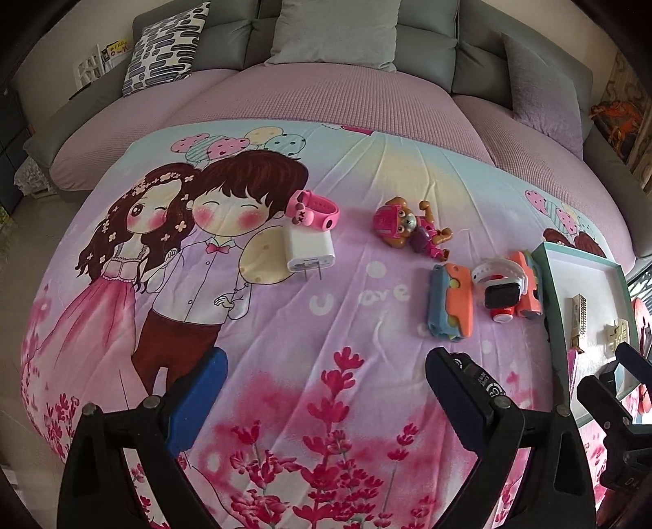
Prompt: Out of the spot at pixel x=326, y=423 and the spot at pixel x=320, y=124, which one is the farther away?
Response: The spot at pixel x=320, y=124.

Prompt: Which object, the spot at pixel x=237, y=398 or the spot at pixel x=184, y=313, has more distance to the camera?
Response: The spot at pixel x=184, y=313.

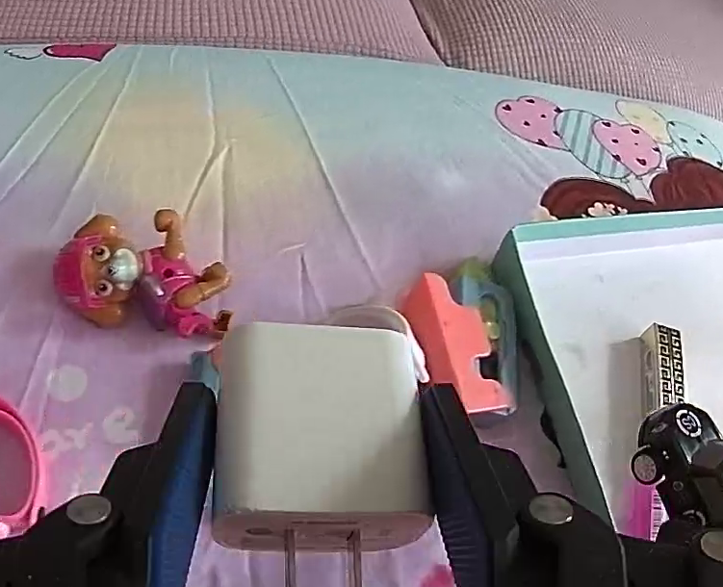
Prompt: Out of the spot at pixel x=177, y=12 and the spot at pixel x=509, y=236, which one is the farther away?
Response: The spot at pixel x=177, y=12.

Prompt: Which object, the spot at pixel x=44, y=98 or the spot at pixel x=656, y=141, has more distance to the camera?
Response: The spot at pixel x=656, y=141.

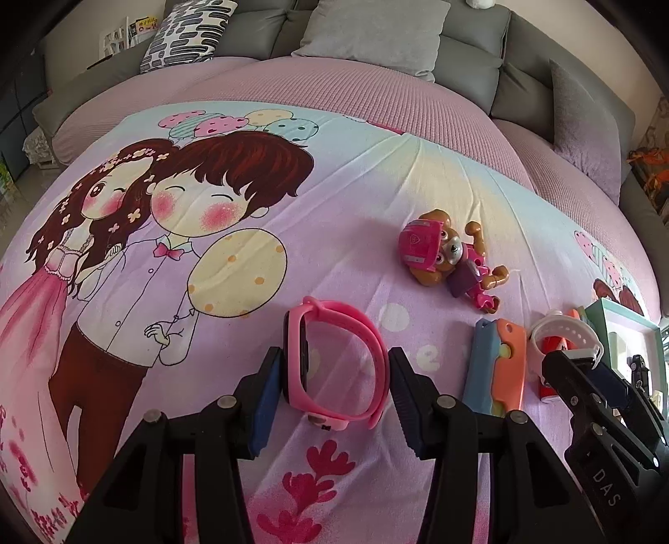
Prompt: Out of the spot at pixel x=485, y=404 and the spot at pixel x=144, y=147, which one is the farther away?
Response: The spot at pixel x=144, y=147.

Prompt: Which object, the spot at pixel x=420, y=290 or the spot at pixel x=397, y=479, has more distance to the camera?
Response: The spot at pixel x=420, y=290.

